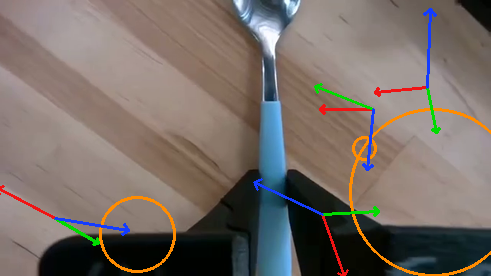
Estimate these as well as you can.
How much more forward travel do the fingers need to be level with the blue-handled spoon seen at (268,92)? 1.4 cm
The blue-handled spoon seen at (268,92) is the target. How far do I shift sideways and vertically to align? Left: 0.2 cm, up: 3.6 cm
